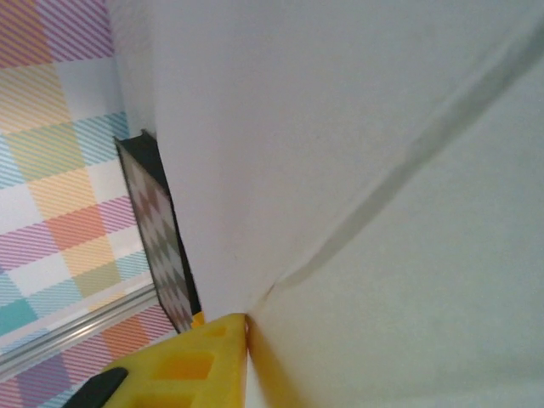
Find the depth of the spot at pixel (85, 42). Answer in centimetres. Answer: 44.3 cm from the camera.
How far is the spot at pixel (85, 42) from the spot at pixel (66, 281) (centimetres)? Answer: The distance is about 48.9 cm.
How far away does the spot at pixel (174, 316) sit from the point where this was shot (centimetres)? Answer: It's 57.9 cm away.
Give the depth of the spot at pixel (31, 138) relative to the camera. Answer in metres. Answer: Maybe 0.480 m.
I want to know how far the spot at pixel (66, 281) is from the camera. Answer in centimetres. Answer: Close to 69.6 cm.
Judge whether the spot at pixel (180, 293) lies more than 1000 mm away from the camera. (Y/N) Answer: N
